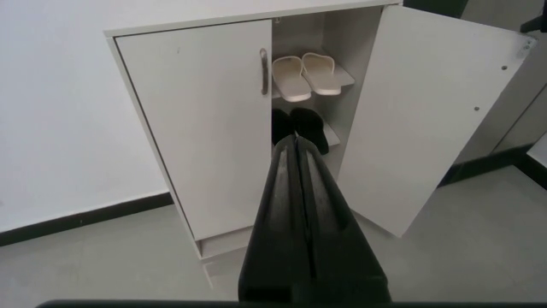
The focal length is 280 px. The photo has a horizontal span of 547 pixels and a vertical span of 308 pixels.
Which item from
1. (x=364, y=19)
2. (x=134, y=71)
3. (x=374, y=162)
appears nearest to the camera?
(x=134, y=71)

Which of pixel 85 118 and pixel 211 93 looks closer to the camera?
pixel 211 93

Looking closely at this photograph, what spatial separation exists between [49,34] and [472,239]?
4.411ft

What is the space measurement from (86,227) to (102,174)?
25.0cm

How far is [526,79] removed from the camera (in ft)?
2.640

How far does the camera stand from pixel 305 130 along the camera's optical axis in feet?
2.632

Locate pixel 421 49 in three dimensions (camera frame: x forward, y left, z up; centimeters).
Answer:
(49.4, -26.6, 19.1)

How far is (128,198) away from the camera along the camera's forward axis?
95.4 cm

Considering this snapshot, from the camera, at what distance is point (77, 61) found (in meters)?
0.623

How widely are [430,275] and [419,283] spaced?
5.2cm

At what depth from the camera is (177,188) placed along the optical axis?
0.608 m

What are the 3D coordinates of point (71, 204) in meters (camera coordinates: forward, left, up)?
(0.895, 0.643, -0.151)

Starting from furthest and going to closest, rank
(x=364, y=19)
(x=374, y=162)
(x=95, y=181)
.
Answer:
(x=95, y=181) → (x=374, y=162) → (x=364, y=19)

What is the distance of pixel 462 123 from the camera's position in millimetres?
523

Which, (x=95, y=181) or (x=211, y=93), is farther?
(x=95, y=181)

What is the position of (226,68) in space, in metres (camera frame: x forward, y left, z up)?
(0.457, 0.075, 0.143)

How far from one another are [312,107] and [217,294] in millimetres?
638

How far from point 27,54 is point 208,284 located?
73.1 centimetres

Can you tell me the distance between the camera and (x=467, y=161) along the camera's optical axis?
1060 mm

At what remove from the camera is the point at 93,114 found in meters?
0.716

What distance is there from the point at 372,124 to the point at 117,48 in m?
0.523

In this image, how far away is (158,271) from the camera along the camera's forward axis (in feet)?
2.854

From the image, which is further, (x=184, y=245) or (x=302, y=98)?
(x=184, y=245)
